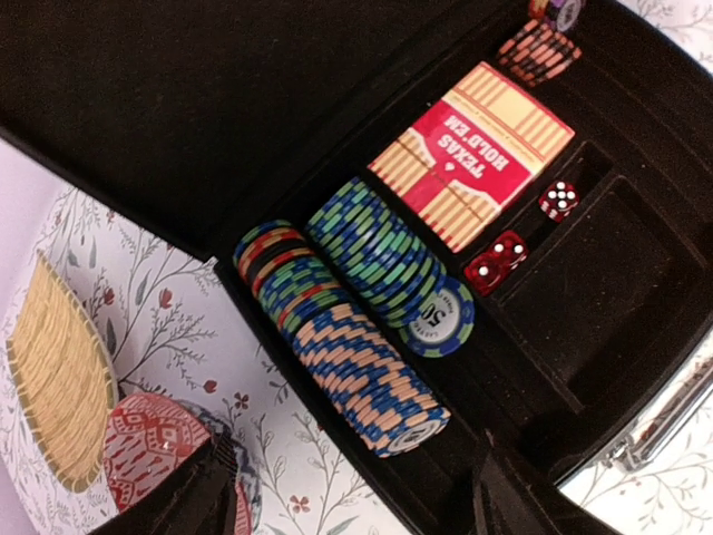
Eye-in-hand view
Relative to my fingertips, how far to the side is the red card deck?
Right: 5.9 centimetres.
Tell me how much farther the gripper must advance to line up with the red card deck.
Approximately 12.2 centimetres.
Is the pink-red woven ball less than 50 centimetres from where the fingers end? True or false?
True.
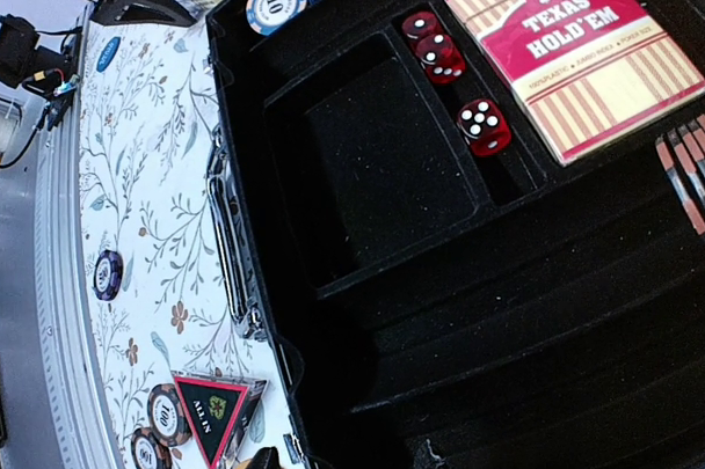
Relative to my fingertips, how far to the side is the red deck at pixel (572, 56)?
Right: 7.9 centimetres.
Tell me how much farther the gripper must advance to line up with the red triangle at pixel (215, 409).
Approximately 7.4 centimetres.
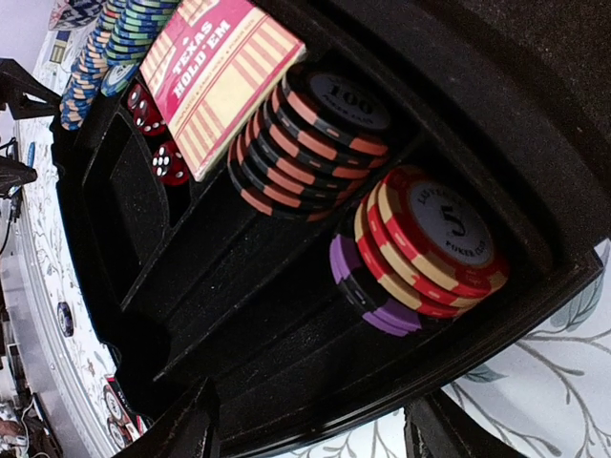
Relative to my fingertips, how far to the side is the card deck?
Left: 3.7 centimetres.
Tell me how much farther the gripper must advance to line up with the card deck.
Approximately 6.6 centimetres.
